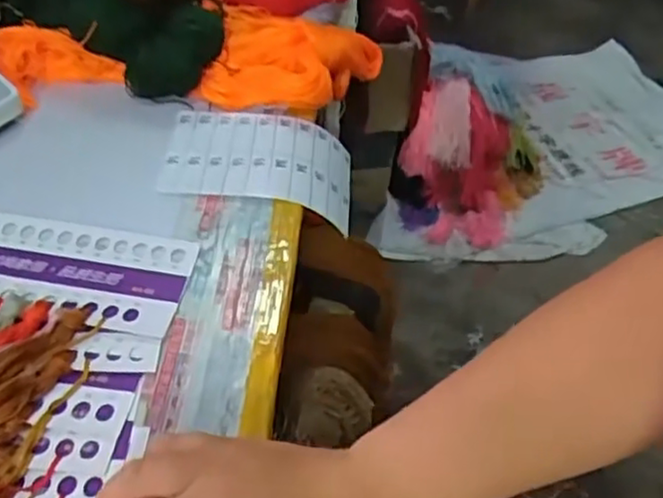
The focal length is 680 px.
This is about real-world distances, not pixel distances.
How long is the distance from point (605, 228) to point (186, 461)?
48.19 inches

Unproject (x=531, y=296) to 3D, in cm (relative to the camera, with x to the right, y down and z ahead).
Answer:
(36.2, 8.5, 123.1)

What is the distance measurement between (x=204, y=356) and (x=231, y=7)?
34.1cm

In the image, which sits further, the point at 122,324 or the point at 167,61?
the point at 167,61

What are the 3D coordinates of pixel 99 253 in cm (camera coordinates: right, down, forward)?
(-16.0, 0.3, 46.8)

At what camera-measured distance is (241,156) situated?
0.540 m

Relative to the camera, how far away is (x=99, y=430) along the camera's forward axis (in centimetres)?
37.9

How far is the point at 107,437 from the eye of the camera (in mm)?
377

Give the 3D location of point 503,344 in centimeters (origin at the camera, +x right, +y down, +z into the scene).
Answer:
(8.9, 4.9, 35.0)

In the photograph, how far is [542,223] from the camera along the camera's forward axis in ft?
4.435

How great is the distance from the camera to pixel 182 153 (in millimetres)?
544

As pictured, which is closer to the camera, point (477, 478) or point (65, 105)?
point (477, 478)

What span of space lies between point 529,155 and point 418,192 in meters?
0.263

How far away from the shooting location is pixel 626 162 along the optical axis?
150.3 centimetres

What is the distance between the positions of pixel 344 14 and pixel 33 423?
50.6 cm

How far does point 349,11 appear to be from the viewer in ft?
2.300

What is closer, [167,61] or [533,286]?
[167,61]

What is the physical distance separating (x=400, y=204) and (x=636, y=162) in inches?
22.26

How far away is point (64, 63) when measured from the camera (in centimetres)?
58.5

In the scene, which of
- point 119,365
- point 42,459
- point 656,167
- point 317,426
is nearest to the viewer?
point 42,459

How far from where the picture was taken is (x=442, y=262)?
1252mm

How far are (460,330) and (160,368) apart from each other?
2.811 ft

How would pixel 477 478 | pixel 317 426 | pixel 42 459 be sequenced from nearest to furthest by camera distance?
pixel 477 478
pixel 42 459
pixel 317 426
